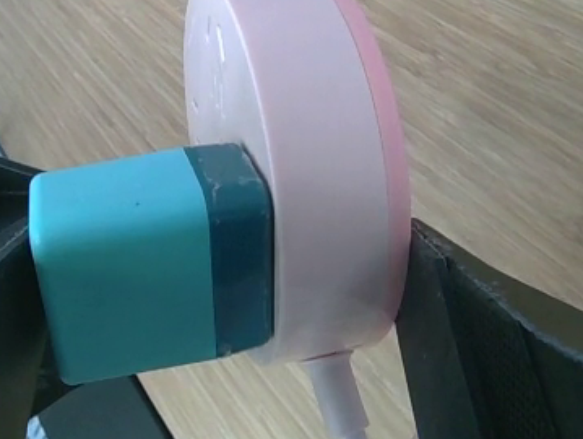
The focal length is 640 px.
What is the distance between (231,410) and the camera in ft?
1.272

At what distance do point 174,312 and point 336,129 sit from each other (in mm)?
46

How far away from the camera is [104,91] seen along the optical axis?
19.63 inches

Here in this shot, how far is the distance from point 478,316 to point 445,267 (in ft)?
0.053

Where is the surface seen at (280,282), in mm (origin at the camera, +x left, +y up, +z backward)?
(2, -12, -122)

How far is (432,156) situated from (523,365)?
0.242m

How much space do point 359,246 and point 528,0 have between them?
0.730 feet

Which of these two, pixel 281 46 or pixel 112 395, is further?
pixel 112 395

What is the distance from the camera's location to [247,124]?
0.404ft

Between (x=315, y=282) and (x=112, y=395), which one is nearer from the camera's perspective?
(x=315, y=282)

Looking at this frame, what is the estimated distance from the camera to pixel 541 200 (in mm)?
284

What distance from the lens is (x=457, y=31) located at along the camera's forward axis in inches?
12.32

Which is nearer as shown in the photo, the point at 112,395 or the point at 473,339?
the point at 473,339

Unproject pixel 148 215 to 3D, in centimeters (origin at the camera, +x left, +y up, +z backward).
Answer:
(2.6, 0.1, -11.3)

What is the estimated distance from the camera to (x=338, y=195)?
117 mm

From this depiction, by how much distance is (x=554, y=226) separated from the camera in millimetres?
280

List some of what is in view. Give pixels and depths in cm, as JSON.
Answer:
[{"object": "teal-green plug", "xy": [142, 262], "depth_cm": 11.5}, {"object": "round pink socket", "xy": [314, 155], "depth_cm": 11.6}]

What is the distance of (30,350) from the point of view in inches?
4.76
